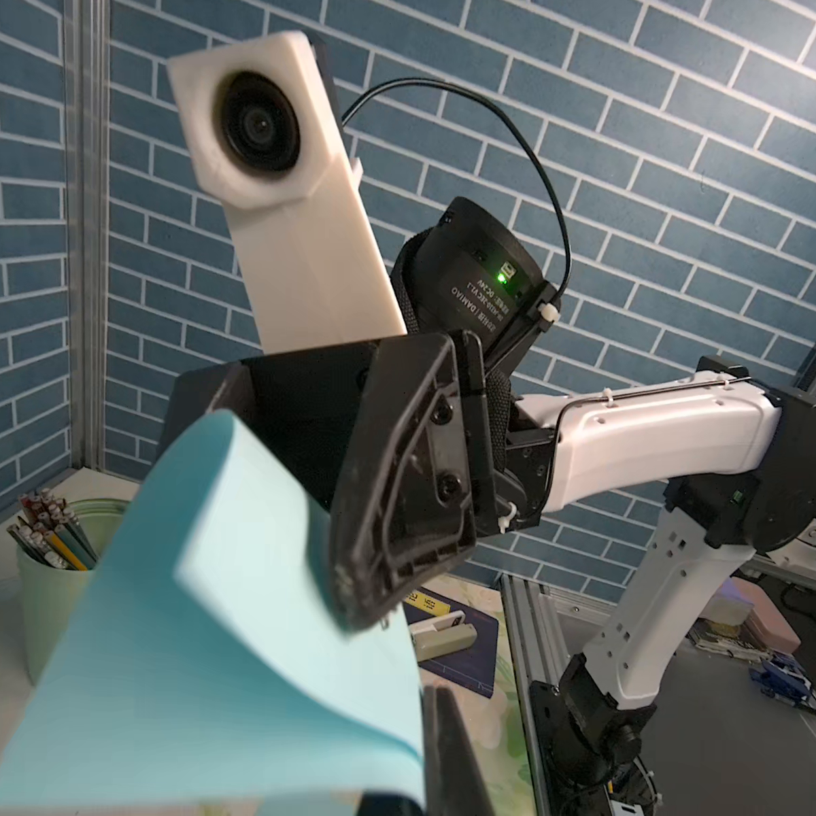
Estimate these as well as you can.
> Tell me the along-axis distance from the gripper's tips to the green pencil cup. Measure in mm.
220
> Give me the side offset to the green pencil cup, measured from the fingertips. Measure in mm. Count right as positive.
-306
